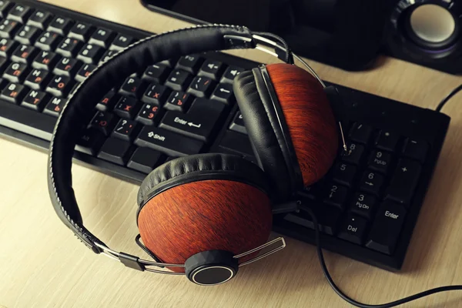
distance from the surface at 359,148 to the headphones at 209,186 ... 127 mm.
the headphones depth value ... 450 mm.
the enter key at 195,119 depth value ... 548 mm.
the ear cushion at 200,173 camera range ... 453 mm.
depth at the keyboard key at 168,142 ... 537 mm.
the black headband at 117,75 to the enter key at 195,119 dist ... 65 mm.
